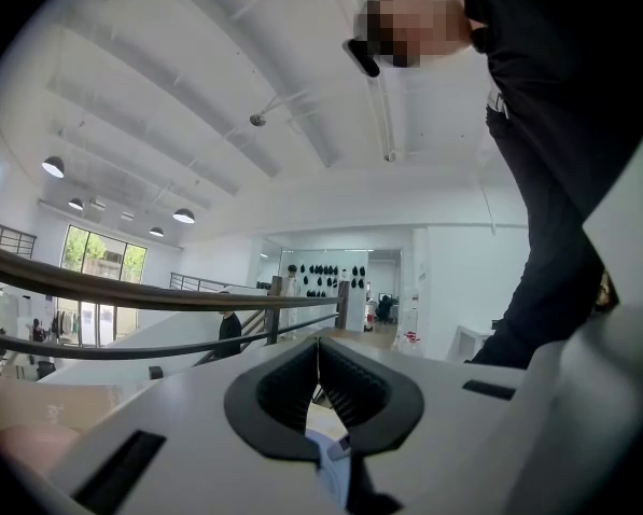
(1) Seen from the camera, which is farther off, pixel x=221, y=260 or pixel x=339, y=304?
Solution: Pixel x=221, y=260.
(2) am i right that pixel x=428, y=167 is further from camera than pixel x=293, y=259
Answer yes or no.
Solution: No.
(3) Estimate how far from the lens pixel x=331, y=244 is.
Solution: 4.90 metres.
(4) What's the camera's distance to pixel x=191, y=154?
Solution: 2.76 metres.
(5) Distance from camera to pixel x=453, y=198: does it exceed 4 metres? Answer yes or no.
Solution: No.
